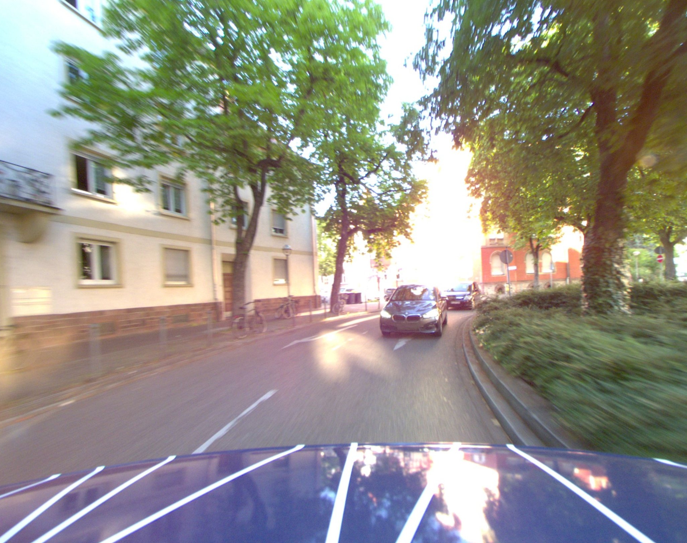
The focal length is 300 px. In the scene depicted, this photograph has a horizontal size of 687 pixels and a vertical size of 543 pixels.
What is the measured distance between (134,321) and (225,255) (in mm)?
5388

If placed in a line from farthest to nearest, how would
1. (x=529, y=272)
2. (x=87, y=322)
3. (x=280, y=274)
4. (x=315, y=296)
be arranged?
(x=529, y=272) → (x=315, y=296) → (x=280, y=274) → (x=87, y=322)

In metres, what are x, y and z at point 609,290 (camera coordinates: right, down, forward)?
(5.50, 0.38, 6.05)

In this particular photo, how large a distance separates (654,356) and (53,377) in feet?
34.1

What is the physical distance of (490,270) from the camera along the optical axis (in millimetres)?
32610

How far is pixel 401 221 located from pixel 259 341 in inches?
493

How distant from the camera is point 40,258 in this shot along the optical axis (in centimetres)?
921

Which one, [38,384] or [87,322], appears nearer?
[38,384]

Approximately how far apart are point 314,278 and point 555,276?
29.0 metres

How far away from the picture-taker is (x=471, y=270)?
3375 cm

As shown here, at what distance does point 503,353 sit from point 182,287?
13.3 m

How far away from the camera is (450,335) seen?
31.0ft

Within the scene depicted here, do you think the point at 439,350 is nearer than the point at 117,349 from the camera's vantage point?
Yes

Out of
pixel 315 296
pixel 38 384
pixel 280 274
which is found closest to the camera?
pixel 38 384

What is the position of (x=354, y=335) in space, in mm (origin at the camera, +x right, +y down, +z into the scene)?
(402, 2197, 10259)

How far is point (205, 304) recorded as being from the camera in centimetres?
1449

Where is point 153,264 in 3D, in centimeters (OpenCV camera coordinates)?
(-754, -25, 1248)

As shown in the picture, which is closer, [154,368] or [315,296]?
[154,368]

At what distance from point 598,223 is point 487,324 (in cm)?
319

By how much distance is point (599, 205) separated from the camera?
6136 millimetres

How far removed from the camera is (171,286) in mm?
13291

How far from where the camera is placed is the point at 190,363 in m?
7.31

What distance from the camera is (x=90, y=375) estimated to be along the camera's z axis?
6487 millimetres
